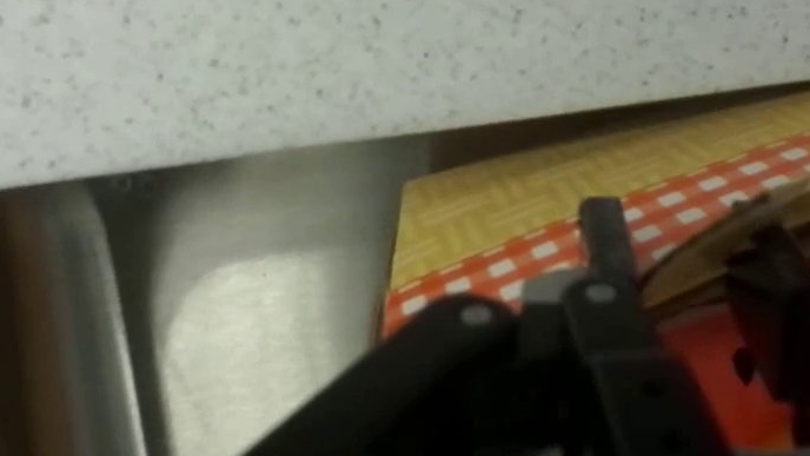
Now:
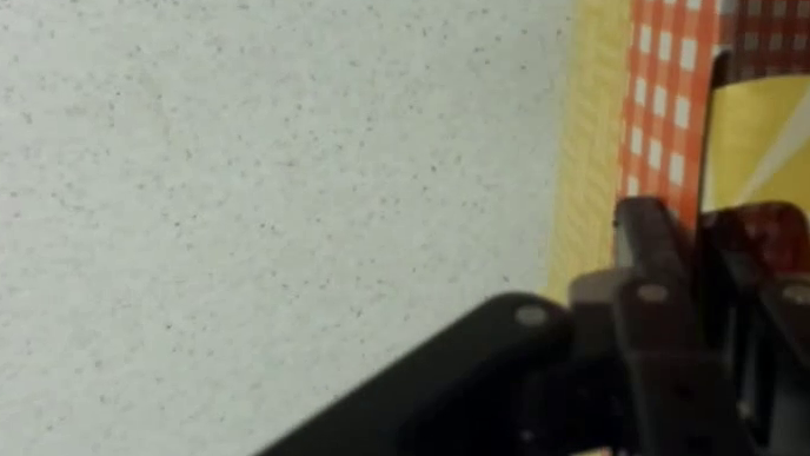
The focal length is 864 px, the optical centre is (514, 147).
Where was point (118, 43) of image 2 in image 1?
out of view
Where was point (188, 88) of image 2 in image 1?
out of view
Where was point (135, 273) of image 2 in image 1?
out of view
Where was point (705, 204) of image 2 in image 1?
moved
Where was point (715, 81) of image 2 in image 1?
moved
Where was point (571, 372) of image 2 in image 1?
on the gripper
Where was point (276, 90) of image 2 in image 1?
out of view
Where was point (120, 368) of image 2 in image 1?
out of view
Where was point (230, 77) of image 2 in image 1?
out of view
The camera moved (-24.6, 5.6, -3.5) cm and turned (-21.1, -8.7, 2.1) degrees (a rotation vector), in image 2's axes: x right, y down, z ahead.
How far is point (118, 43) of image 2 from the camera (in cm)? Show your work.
Same point in image 1: out of view, so can't triangulate
Depth ≈ 30.0 cm
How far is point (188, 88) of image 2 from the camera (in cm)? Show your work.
Same point in image 1: out of view, so can't triangulate
Depth ≈ 30.7 cm
